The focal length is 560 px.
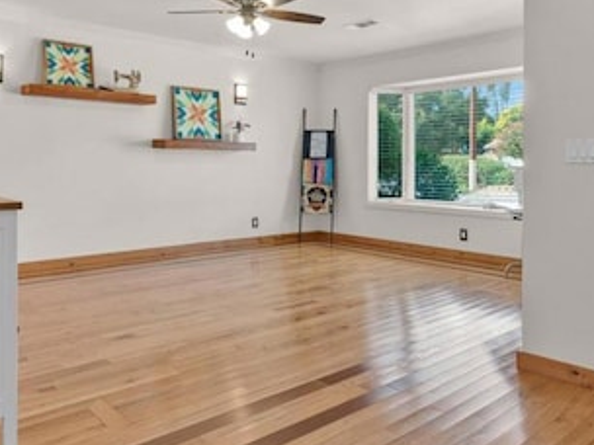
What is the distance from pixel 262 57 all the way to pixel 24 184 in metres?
3.15

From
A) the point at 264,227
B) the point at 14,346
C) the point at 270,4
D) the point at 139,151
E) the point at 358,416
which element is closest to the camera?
the point at 14,346

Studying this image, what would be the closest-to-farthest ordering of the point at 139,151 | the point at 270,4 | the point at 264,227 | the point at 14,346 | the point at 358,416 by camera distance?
the point at 14,346 → the point at 358,416 → the point at 270,4 → the point at 139,151 → the point at 264,227

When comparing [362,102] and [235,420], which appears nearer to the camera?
[235,420]

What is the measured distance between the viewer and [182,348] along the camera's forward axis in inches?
127

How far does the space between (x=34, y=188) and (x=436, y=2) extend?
13.2ft

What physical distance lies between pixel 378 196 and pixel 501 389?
4633 mm

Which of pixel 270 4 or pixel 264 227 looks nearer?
pixel 270 4

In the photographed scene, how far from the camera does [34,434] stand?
2.23 metres

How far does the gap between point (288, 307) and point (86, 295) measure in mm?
1611

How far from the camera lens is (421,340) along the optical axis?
3377mm

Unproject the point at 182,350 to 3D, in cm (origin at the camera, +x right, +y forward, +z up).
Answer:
(-63, 319, -69)

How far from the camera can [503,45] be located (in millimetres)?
5557

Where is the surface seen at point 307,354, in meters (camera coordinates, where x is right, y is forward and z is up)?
(0.06, 3.12, -0.70)

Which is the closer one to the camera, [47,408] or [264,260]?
[47,408]

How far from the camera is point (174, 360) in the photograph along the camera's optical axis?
9.97 ft

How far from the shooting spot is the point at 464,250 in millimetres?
6051

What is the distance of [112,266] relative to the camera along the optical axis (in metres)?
5.75

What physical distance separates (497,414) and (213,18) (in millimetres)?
4179

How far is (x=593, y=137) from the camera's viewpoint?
2.55 m

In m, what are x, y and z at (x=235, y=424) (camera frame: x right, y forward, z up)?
(-0.24, 2.31, -0.79)

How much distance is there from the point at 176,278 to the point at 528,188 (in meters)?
3.34

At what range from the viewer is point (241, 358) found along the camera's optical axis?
3066mm
